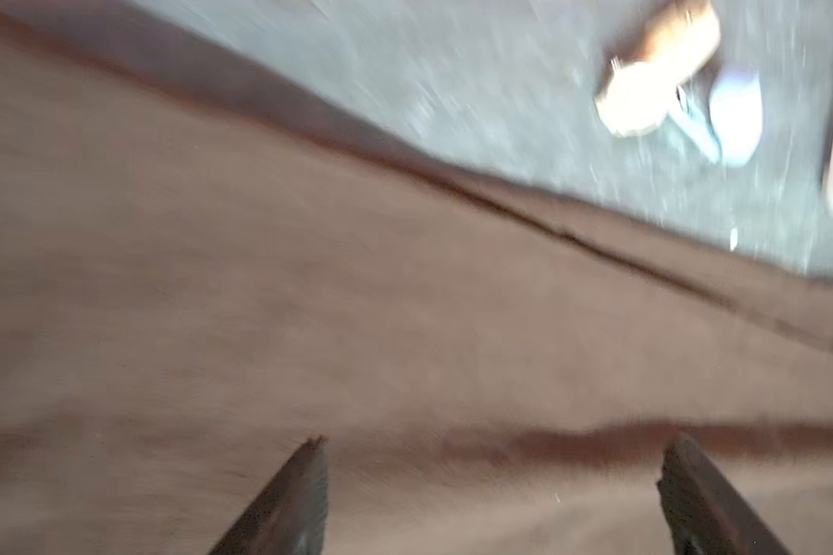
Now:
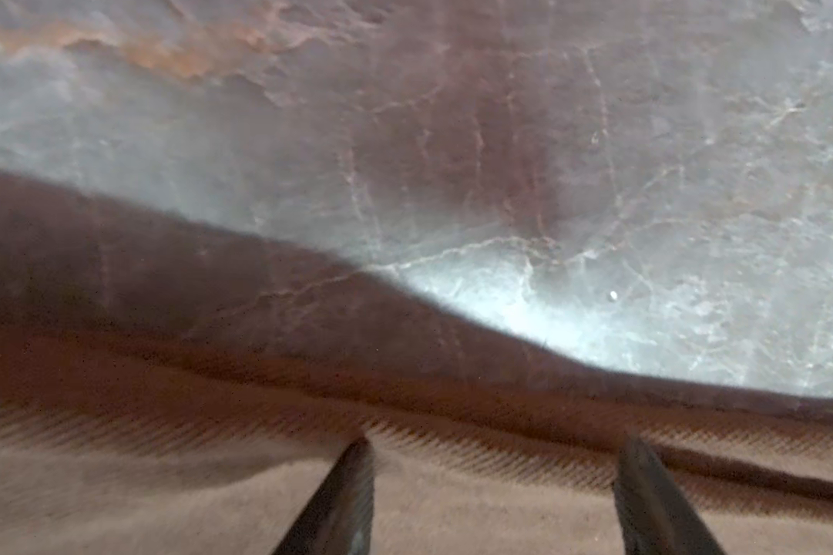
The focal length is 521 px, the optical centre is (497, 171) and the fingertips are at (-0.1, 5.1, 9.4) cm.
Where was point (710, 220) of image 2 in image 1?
[508, 95]
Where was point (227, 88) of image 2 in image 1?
[303, 4]
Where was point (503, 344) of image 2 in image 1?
[418, 149]
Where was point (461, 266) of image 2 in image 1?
[400, 106]
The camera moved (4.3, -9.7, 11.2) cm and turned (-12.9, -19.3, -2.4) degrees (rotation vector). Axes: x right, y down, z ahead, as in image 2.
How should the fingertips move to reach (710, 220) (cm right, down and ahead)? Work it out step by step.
Match in image 1: (508, 95)
Lens distortion: small
Corrected for the turn = (508, 95) rotated by (12.9, 19.3, 2.4) degrees = (706, -38)
Parallax in y = -38 - 220 = -258 px
Pixels from centre = -38 - 171 = -209 px
Depth = (focal length · move down - pixels from centre · move ahead) / parallax = (521 · (-9.7) - (-209) · 11.2) / (-258) = (-5053.7 - (-2340.8)) / (-258) = -2712.9 / (-258) = 10.5 cm
Right of the camera = (x - centre x) · depth / focal length = (710 - 497) · 10.5 / 521 = 4.3 cm
Down from the camera = (y - centre y) · depth / focal length = (220 - 171) · 10.5 / 521 = 1.0 cm
From the fingertips = (right, down, depth) - fingertips = (4.3, 1.0, 10.5) - (-0.1, 5.1, 9.4) = (4.4, -4.1, 1.1) cm
Would closing now pinch that exact spot? no
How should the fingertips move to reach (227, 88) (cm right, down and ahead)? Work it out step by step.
Match in image 1: (303, 4)
Lens distortion: small
Corrected for the turn = (303, 4) rotated by (12.9, 19.3, 2.4) degrees = (487, -127)
Parallax in x = 487 - 227 = 260 px
Pixels from centre = 487 - 497 = -10 px
Depth = (focal length · move right - pixels from centre · move ahead) / parallax = (521 · 4.3 - (-10) · 11.2) / 260 = (2240.3 - (-112)) / 260 = 2352.3 / 260 = 9.0 cm
Right of the camera = (x - centre x) · depth / focal length = (227 - 497) · 9.0 / 521 = -4.7 cm
Down from the camera = (y - centre y) · depth / focal length = (88 - 171) · 9.0 / 521 = -1.4 cm
From the fingertips = (right, down, depth) - fingertips = (-4.7, -1.4, 9.0) - (-0.1, 5.1, 9.4) = (-4.6, -6.5, -0.4) cm
Would closing now pinch that exact spot? no
